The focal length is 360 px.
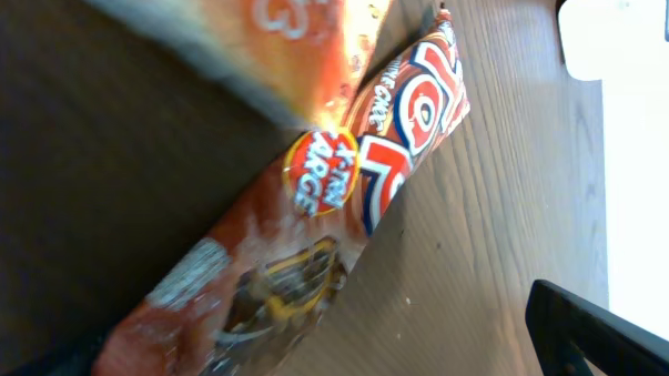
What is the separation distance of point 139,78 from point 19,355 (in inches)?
2.63

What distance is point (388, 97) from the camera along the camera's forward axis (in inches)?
4.84

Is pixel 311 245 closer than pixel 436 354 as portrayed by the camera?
Yes

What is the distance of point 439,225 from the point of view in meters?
0.196

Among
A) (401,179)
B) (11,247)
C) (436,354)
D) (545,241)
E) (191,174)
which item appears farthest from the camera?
(545,241)

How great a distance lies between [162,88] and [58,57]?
2.1cm

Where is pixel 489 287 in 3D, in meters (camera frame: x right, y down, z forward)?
(0.112, 0.072, 0.259)

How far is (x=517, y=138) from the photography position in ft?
0.844

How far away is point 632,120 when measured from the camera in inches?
16.76

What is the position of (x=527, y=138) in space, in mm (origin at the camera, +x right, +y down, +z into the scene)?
(147, -38, 272)

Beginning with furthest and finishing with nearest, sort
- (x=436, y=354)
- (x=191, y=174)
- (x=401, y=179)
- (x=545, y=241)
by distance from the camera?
(x=545, y=241)
(x=436, y=354)
(x=401, y=179)
(x=191, y=174)

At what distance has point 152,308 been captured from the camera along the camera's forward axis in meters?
0.075

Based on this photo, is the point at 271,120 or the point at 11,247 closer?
the point at 11,247

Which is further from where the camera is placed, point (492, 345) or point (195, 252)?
point (492, 345)

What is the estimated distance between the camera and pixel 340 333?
0.150 m

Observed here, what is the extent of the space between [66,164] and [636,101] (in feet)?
1.745

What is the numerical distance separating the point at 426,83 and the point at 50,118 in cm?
11.3

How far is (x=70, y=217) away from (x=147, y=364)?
0.037 m

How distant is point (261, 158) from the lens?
113mm

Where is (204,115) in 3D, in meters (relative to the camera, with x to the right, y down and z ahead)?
(-0.036, -0.020, 0.098)

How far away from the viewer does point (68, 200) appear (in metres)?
0.080

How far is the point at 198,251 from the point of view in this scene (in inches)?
3.33

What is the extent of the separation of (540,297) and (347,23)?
0.083 meters
